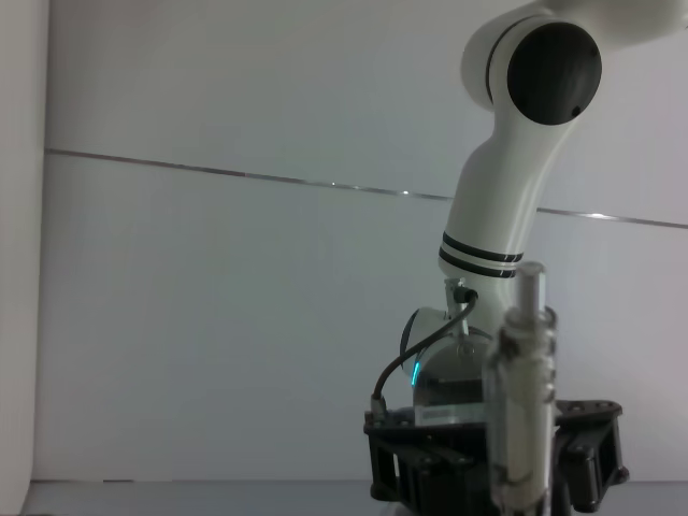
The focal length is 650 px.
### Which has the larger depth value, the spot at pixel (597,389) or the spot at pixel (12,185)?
The spot at pixel (597,389).

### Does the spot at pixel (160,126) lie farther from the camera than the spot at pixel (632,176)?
No.

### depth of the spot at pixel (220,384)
0.824m.

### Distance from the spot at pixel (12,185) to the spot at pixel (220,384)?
0.362m.

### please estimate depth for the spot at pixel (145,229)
0.749m.

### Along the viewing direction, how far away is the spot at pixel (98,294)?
0.758m.

